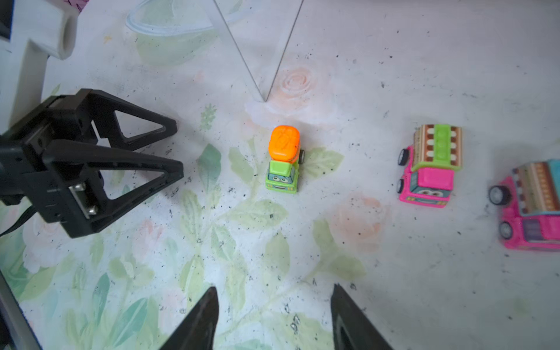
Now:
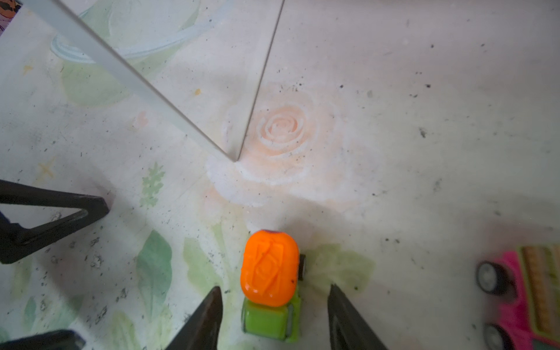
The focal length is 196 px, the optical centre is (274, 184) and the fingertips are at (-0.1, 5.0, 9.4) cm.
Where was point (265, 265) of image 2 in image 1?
[282, 138]
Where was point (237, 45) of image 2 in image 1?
[269, 26]
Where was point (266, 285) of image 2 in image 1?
[282, 147]
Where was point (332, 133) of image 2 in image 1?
[328, 85]
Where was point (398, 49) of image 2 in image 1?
[376, 33]
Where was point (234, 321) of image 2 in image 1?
[259, 189]
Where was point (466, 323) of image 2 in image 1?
[388, 183]
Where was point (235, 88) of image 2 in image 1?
[266, 56]
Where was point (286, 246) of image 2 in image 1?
[293, 130]
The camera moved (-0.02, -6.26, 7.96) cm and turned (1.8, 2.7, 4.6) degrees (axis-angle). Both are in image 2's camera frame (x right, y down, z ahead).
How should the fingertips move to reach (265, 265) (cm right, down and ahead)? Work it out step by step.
Same point in image 1: (282, 138)
Lens distortion: small, but non-square pixels can throw off triangulation
Depth ≈ 8.4 cm
Right of the camera ≈ -0.4 cm
Down from the camera ≈ 3.2 cm
From the fingertips = (right, down, depth) - fingertips = (-0.4, 3.2, 8.4) - (-0.1, 5.0, 9.4) = (-0.3, -1.8, -1.0) cm
Would the fingertips close on that exact spot? no
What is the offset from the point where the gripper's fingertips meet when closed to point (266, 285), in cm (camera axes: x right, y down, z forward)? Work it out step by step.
Same point in image 1: (282, 147)
Lens distortion: small, but non-square pixels can throw off triangulation
Depth ≈ 8.1 cm
Right of the camera ≈ -0.3 cm
Down from the camera ≈ 3.9 cm
From the fingertips = (right, down, depth) - fingertips = (-0.3, 3.9, 8.1) - (-0.1, 5.0, 9.4) = (-0.2, -1.1, -1.3) cm
Would the fingertips close on that exact spot? maybe
